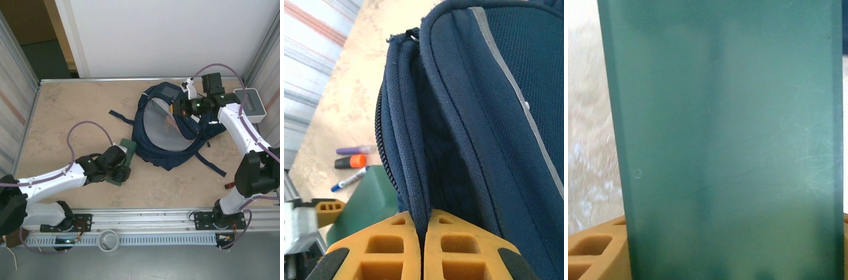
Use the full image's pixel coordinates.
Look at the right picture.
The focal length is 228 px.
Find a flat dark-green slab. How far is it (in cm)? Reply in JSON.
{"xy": [726, 146], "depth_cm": 6.5}
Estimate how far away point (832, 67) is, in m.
0.063
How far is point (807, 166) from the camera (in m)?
0.065
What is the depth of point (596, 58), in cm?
15.7
